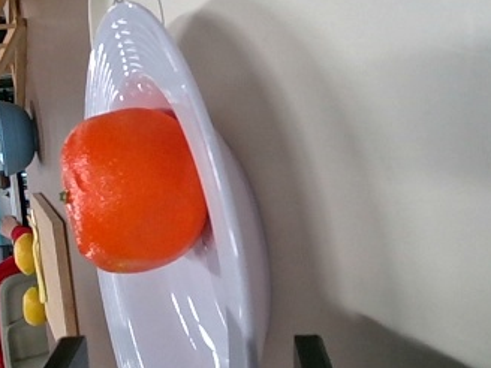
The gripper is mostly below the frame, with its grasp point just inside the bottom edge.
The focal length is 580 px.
In the end effector's frame, where vertically is the orange located at (136, 210) compared with the gripper's line of pointing, in cm? No need to be exact. Just the number. Use signs: + is down.
Answer: -3
What left-right shift would put the TCP in line with the plate located at (186, 319), in cm? No need to be exact. Just the number. Positive means left.
Answer: +1
How far forward along the tool axis does the plate located at (186, 319) sit relative to the gripper's fingertips, in cm? No need to be exact. Just the number.
Answer: 13
How much farther forward along the approach axis is the orange located at (136, 210) than the fingertips, in cm? No need to be exact. Just the number.
Answer: 8
